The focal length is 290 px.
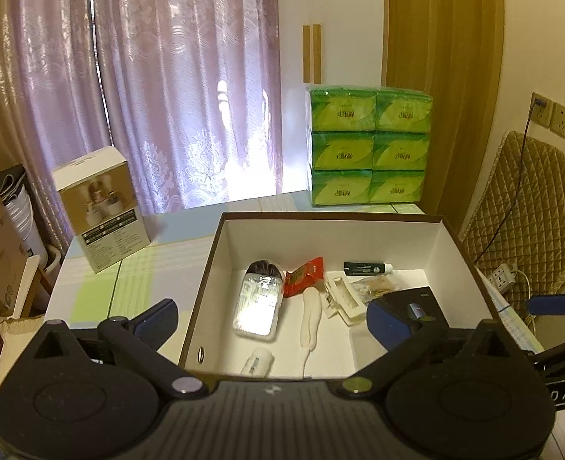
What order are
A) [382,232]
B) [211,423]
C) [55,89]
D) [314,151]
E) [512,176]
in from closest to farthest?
[211,423], [382,232], [314,151], [512,176], [55,89]

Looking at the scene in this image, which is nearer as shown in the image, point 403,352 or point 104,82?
point 403,352

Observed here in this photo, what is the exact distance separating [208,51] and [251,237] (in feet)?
3.570

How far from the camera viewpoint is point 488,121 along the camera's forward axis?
77.5cm

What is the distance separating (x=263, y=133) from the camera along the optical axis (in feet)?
4.605

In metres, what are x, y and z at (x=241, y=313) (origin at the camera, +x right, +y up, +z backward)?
(-0.056, -0.114, -0.383)

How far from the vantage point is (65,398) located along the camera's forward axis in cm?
4.3

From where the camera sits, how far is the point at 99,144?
3.710 feet

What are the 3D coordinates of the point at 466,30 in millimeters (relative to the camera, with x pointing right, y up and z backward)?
(528, 566, -551)

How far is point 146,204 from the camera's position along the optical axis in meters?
1.417

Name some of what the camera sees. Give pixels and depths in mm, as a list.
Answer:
- dark tube [367,269]: 467 mm
- red packet [303,281]: 433 mm
- white clip [343,301]: 403 mm
- brown-rimmed white box [329,215]: 419 mm
- printed carton [100,207]: 421 mm
- black FLYCO box [416,305]: 364 mm

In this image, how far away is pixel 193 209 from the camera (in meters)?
0.639

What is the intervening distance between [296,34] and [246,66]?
0.337m

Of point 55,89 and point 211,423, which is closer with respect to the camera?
point 211,423

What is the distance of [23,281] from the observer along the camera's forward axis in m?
0.807

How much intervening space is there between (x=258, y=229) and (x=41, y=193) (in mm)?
1288

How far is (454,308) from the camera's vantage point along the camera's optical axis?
1.196 ft

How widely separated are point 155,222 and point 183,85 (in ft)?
2.910
